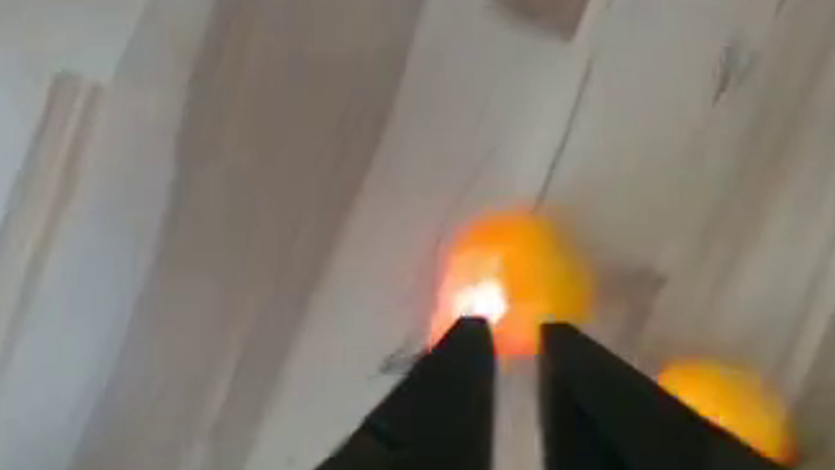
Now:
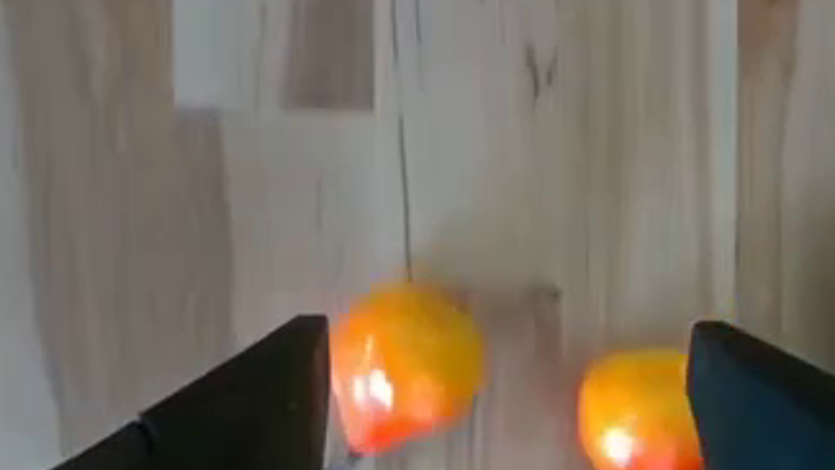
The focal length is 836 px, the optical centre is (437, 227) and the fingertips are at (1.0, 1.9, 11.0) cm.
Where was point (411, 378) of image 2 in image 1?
[523, 303]
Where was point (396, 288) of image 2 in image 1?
[528, 216]
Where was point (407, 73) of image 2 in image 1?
[616, 17]
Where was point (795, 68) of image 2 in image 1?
out of view
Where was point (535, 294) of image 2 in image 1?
[642, 275]
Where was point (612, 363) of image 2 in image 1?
[695, 366]
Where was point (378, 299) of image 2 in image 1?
[510, 218]
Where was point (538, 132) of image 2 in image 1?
[708, 125]
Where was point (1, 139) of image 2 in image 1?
out of view
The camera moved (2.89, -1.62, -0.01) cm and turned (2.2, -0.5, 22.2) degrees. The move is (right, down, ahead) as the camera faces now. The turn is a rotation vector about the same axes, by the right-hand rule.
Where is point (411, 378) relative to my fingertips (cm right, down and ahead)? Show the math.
In image 1: (523, 303)
Lens distortion: small
Corrected for the turn = (523, 303) rotated by (-2.2, 0.5, -22.2) degrees = (559, 295)
Parallax in x = 559 - 411 = 148 px
Pixels from centre = 559 - 437 = 122 px
Depth = (focal length × move right - pixels from centre × move ahead) / parallax = (836 × 2.89 - 122 × (-0.01)) / 148 = (2416.04 - (-1.22)) / 148 = 2417.26 / 148 = 16.3 cm
Right of the camera = (x - centre x) × depth / focal length = (411 - 437) × 16.3 / 836 = -0.5 cm
Down from the camera = (y - centre y) × depth / focal length = (378 - 227) × 16.3 / 836 = 2.9 cm
From the fingertips = (right, down, depth) - fingertips = (-0.5, 2.9, 16.3) - (1.0, 1.9, 11.0) = (-1.5, 1.0, 5.3) cm
Between the fingers? no
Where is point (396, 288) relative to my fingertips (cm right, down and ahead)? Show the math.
In image 1: (528, 216)
Lens distortion: small
Corrected for the turn = (528, 216) rotated by (-2.2, 0.5, -22.2) degrees = (530, 212)
Parallax in x = 530 - 396 = 134 px
Pixels from centre = 530 - 437 = 93 px
Depth = (focal length × move right - pixels from centre × move ahead) / parallax = (836 × 2.89 - 93 × (-0.01)) / 134 = (2416.04 - (-0.93)) / 134 = 2416.97 / 134 = 18.0 cm
Right of the camera = (x - centre x) × depth / focal length = (396 - 437) × 18.0 / 836 = -0.9 cm
Down from the camera = (y - centre y) × depth / focal length = (288 - 227) × 18.0 / 836 = 1.3 cm
From the fingertips = (right, down, depth) - fingertips = (-0.9, 1.3, 18.0) - (1.0, 1.9, 11.0) = (-1.9, -0.6, 7.0) cm
Between the fingers? no
